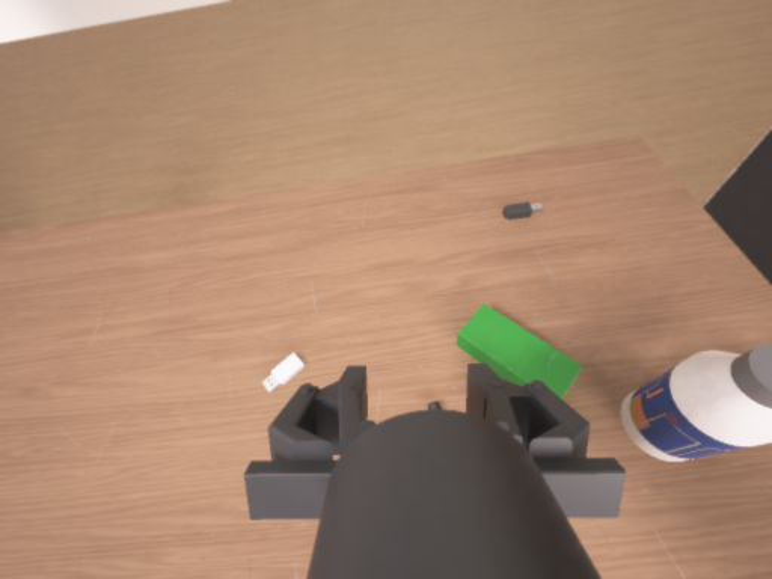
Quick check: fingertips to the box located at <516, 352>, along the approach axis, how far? 12.3 cm.
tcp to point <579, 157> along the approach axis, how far 32.9 cm.
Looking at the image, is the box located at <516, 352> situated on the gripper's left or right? Right.
